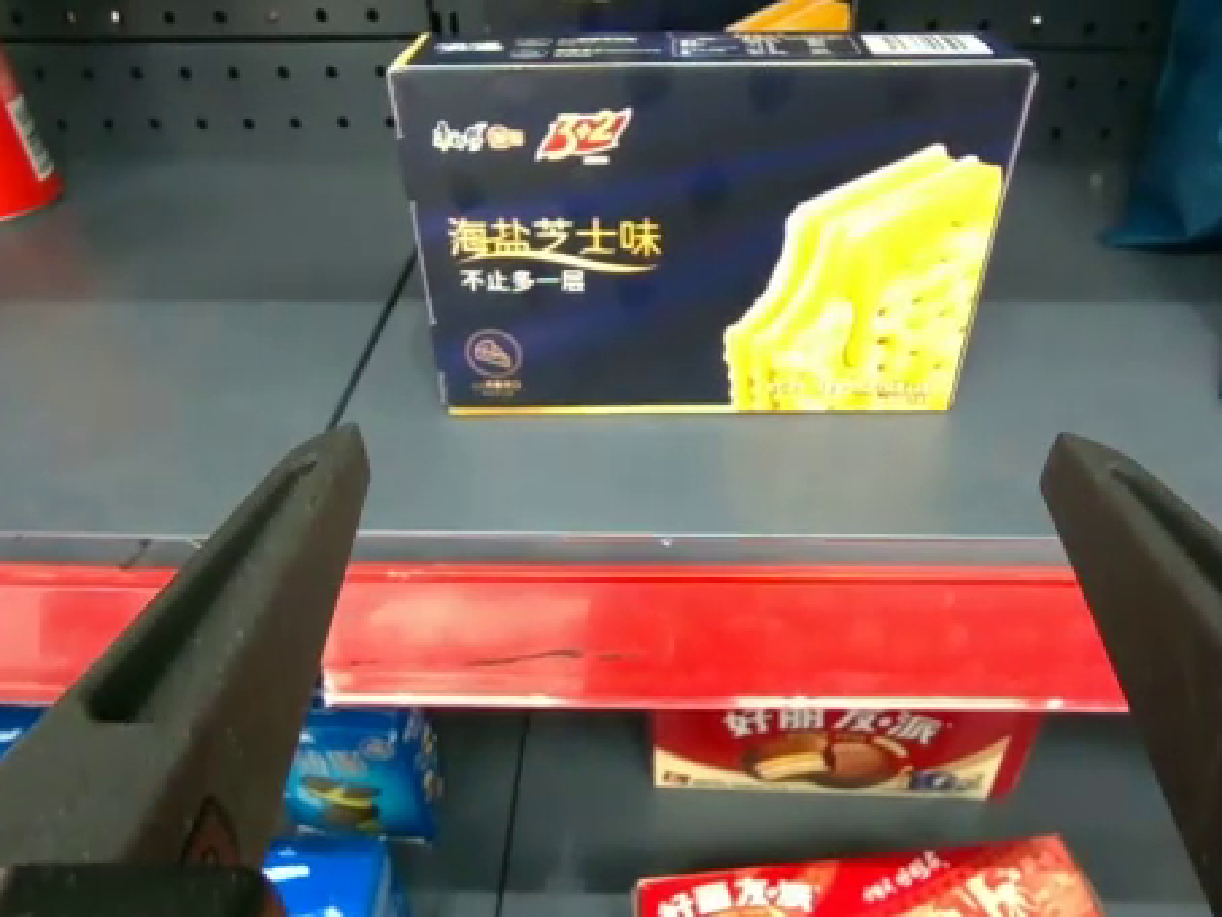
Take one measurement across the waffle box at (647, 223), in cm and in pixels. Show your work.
Actual size ~ 20.3 cm
Edges: (417, 225), (997, 220)
Size in the image = sqrt((997 - 417)**2 + (225 - 220)**2) = 580 px
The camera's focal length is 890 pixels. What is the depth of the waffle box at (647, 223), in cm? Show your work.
Distance = focal length * actual size / size in the image = 890 * 20.3 / 580 = 31.1 cm
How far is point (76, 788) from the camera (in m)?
0.068
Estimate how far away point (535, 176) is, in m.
0.299
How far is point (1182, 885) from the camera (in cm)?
69.2
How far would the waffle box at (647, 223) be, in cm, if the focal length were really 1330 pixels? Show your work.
Distance = focal length * actual size / size in the image = 1330 * 20.3 / 580 = 46.5 cm
